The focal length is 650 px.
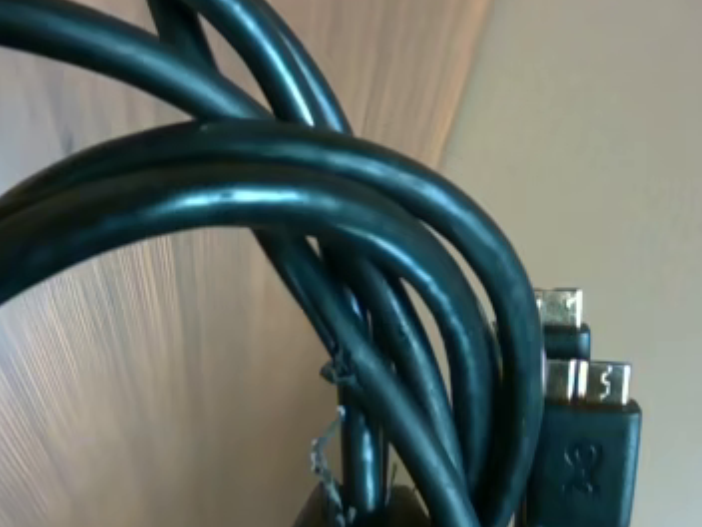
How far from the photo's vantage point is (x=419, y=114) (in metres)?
0.443

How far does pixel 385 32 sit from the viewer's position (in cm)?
36.2

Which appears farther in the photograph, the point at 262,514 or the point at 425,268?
the point at 262,514

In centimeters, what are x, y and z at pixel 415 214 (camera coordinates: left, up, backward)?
(-0.8, 0.6, -8.2)

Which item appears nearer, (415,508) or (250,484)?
(415,508)

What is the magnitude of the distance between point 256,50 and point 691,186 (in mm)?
350

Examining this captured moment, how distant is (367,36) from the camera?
1.161 feet

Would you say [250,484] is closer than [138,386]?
No

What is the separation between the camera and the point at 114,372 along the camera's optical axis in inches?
15.61

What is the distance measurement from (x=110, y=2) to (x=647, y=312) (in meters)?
0.361

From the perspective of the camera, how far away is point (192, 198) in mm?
67

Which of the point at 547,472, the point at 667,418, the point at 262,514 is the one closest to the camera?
the point at 547,472

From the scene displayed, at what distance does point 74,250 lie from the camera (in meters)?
0.066

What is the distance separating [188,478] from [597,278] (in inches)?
15.30

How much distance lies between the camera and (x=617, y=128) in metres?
0.383

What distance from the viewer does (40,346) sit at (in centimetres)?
33.8

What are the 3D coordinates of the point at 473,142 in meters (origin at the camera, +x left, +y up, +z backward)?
(-0.091, 0.089, -0.478)

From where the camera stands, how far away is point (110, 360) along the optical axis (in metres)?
0.387

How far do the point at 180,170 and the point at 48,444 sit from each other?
1.282 ft

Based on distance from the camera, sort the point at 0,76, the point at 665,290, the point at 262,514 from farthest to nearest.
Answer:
the point at 262,514 → the point at 665,290 → the point at 0,76

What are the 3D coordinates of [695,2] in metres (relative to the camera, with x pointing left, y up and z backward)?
(-0.172, 0.130, -0.321)

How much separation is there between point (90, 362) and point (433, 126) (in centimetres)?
27.6

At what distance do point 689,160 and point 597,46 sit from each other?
0.083m
